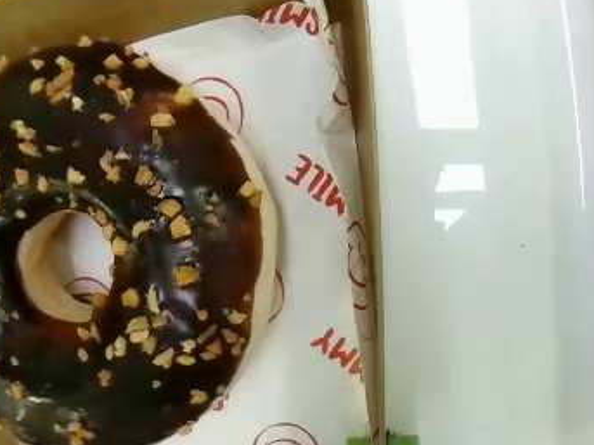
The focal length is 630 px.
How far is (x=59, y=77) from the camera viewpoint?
0.123m

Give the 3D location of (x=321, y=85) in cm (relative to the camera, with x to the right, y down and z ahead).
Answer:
(0.5, -3.1, 14.0)

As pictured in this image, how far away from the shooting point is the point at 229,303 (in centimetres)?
11.9

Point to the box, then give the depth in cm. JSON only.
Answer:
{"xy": [368, 179], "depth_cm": 13.1}

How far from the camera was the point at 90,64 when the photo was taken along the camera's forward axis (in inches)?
4.87

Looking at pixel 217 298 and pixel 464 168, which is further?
pixel 464 168

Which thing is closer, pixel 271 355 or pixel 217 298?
pixel 217 298

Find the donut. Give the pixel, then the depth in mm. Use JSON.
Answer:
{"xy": [87, 265], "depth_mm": 151}

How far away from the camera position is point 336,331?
0.147m

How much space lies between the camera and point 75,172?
0.394 ft

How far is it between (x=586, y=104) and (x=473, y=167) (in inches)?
1.19

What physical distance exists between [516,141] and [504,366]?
2.12 inches

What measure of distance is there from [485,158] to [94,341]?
9.4cm

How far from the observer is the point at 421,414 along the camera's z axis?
148 millimetres

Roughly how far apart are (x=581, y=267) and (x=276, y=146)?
0.251 feet

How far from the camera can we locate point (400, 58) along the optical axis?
13.9 centimetres

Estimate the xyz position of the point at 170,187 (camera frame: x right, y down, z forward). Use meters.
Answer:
(-0.024, -0.007, 0.117)

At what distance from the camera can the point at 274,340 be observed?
150 mm

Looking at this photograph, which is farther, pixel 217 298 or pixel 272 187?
pixel 272 187
